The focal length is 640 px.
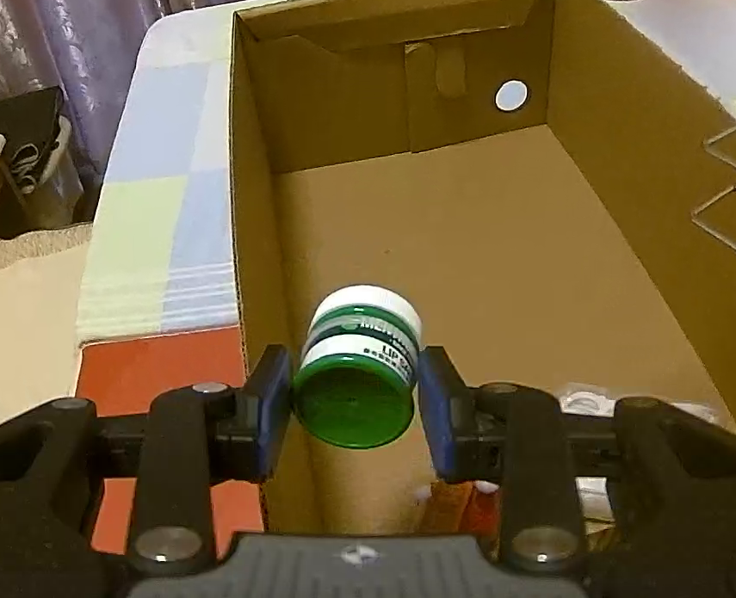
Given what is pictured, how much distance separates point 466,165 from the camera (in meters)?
0.43

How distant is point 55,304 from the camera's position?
753 millimetres

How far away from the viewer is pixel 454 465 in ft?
0.35

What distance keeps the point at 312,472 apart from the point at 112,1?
1457 millimetres

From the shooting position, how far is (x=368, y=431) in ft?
0.50

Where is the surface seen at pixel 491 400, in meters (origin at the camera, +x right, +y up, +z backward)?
(0.022, -0.018, -0.111)

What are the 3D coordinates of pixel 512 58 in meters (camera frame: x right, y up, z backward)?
(0.097, 0.158, -0.400)

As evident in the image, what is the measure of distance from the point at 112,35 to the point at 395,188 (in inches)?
52.14

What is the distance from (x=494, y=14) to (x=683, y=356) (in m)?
0.23

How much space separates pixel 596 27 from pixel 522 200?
0.394 ft

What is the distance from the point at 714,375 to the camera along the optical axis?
297mm

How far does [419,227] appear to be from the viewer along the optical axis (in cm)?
39.6

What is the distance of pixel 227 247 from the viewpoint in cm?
40.3

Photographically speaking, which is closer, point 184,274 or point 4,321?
point 184,274

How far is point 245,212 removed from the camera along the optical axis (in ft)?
0.86

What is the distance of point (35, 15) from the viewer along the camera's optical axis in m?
1.34

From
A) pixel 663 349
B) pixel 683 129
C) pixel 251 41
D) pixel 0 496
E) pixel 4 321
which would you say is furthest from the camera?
pixel 4 321

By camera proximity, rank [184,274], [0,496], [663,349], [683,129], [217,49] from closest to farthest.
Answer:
[0,496] < [683,129] < [663,349] < [184,274] < [217,49]

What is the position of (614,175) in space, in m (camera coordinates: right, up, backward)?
(0.150, 0.071, -0.367)

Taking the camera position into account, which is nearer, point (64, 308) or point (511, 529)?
point (511, 529)

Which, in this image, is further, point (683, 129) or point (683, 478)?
point (683, 129)

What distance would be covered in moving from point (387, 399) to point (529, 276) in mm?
237

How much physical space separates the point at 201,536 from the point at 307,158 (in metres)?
0.39
